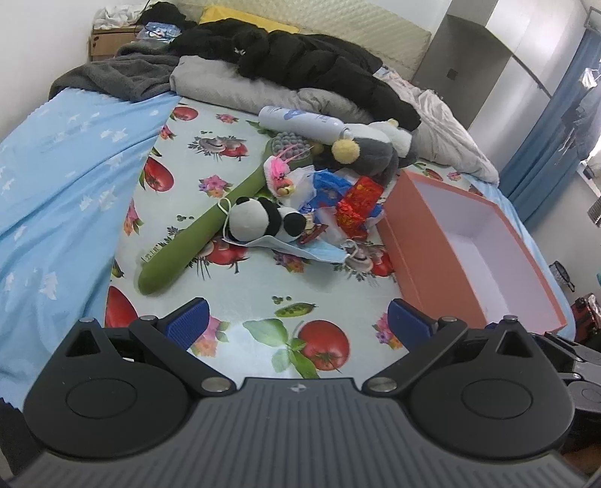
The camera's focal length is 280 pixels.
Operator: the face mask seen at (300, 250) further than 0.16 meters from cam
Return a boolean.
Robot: True
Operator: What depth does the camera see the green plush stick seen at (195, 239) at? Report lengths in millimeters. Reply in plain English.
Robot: Relative to the camera, the green plush stick seen at (195, 239) sits at a depth of 346 millimeters.
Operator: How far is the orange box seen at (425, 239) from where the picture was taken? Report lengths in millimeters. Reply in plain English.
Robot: Looking through the camera, the orange box seen at (425, 239) is about 398 millimeters away.
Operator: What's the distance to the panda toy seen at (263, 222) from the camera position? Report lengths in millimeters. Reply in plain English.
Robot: The panda toy seen at (263, 222) appears at a camera distance of 383 millimeters.
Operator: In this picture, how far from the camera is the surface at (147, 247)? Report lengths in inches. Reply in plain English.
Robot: The camera sees the surface at (147, 247) at a depth of 12.7 inches.
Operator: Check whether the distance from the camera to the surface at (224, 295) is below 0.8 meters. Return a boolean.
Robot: True
